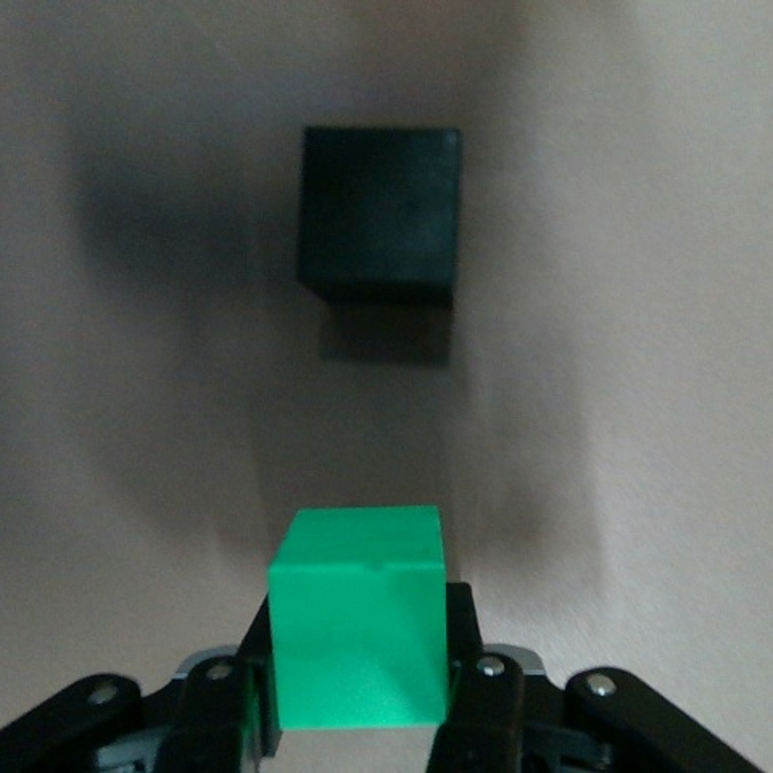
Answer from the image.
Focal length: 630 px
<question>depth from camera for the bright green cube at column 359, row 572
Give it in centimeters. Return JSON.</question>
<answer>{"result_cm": 12.4}</answer>
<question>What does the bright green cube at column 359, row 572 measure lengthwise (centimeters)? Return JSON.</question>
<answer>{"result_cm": 5.0}</answer>
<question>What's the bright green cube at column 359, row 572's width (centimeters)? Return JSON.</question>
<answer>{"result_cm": 3.5}</answer>
